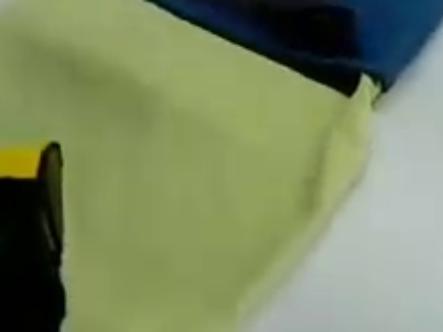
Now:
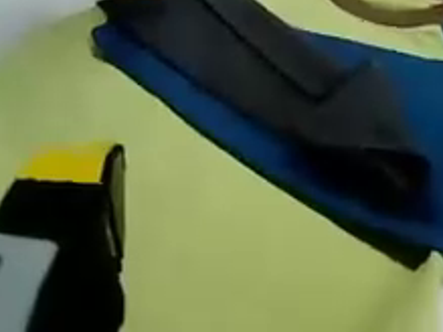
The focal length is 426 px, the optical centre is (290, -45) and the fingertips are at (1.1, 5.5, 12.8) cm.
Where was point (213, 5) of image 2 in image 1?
out of view
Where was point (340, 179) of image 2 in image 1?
[290, 36]
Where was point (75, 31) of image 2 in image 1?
out of view
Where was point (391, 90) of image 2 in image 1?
out of view
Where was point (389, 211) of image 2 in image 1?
[326, 53]
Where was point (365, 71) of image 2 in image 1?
out of view
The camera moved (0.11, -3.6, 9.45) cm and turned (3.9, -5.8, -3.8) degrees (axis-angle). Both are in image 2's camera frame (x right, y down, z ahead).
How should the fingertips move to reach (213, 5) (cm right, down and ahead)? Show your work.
In image 1: out of view, so can't triangulate
Estimated depth ≈ 33.1 cm
Right of the camera = (x - centre x) × depth / focal length = (213 - 290) × 33.1 / 426 = -6.0 cm
Down from the camera = (y - centre y) × depth / focal length = (5 - (-45)) × 33.1 / 426 = 3.9 cm
Offset = (right, down, depth) - fingertips = (-6.0, 3.9, 33.1) - (1.1, 5.5, 12.8) = (-7.1, -1.6, 20.3) cm
Between the fingers? no
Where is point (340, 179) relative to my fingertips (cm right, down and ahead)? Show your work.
In image 1: (290, 36)
Lens distortion: too large to triangulate
Estimated depth ≈ 19.6 cm
Right of the camera ≈ 2.6 cm
Down from the camera ≈ 11.5 cm
Offset = (right, down, depth) - fingertips = (2.6, 11.5, 19.6) - (1.1, 5.5, 12.8) = (1.5, 6.0, 6.8) cm
Between the fingers? no
